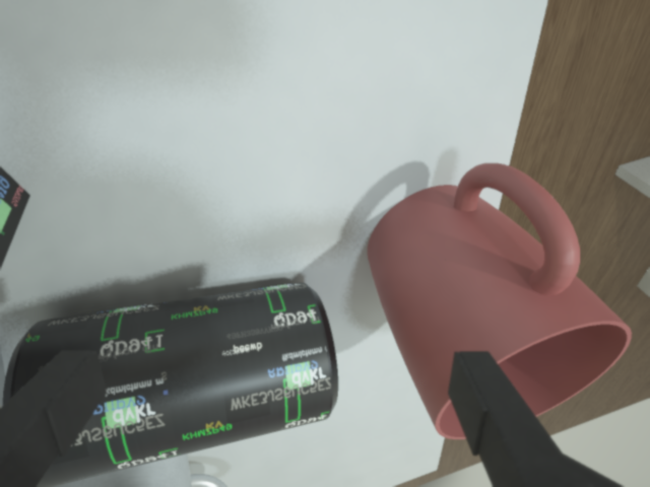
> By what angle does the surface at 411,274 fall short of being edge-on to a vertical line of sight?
4 degrees.
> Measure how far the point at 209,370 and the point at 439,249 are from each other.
10.3 cm.
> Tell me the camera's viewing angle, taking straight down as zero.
45 degrees.
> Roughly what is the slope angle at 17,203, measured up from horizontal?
90 degrees.
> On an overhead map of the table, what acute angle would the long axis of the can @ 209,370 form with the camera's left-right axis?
6 degrees.
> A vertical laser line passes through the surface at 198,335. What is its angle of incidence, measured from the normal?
83 degrees.
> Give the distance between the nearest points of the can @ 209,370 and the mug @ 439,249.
2.7 cm.
